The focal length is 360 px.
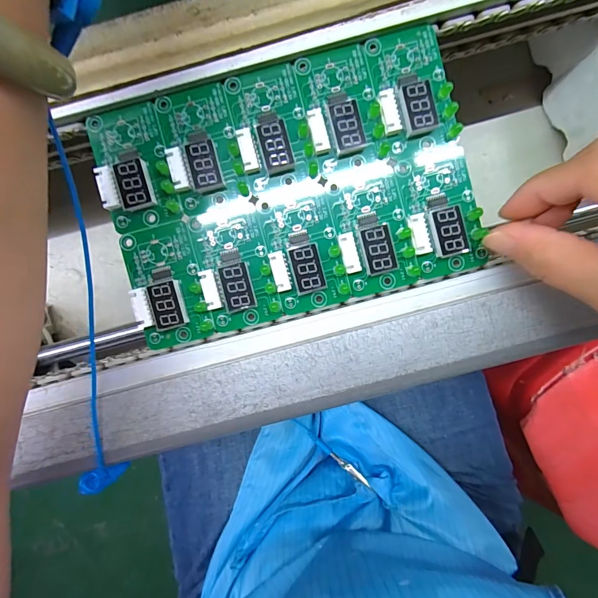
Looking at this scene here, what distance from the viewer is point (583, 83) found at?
24.6cm

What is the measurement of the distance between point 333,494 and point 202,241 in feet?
0.83

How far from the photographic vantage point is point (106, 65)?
0.17 metres

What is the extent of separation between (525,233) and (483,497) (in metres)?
0.29

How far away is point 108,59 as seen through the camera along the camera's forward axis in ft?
0.56

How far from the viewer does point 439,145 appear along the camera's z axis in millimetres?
185

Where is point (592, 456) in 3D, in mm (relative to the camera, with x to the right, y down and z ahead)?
(405, 218, 499)

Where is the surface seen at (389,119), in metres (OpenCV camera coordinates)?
(0.045, -0.089, 0.179)

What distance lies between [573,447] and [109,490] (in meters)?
1.14

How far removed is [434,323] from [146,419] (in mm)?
150

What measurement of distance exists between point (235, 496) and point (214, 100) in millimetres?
326

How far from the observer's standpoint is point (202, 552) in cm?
34.6

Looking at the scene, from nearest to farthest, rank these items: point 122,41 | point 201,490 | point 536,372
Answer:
1. point 122,41
2. point 201,490
3. point 536,372

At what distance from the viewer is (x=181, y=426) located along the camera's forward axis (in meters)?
0.18

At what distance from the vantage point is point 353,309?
7.31 inches

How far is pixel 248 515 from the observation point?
33.0 cm

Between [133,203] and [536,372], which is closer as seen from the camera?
[133,203]

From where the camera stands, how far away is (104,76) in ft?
0.57

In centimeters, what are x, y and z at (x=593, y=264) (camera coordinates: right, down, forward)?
(11.4, -1.3, 14.0)

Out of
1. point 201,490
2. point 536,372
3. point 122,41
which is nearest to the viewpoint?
point 122,41

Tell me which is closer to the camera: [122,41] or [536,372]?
[122,41]

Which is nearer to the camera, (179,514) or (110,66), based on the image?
(110,66)

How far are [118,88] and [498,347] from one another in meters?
0.23
